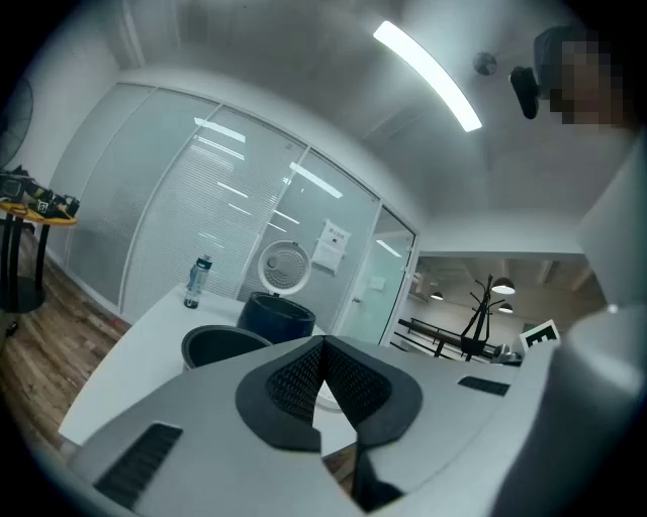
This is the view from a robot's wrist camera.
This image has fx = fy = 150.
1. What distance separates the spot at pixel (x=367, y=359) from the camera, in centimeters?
7.1 cm.
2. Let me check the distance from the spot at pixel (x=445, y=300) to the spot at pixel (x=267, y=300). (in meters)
5.530 m.
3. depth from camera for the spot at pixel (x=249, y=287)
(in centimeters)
128.5 cm.
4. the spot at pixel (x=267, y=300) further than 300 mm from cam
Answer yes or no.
Yes.
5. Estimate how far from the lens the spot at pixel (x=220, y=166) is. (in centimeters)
111.8 cm.
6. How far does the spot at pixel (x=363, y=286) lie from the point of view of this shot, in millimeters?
1940 mm.
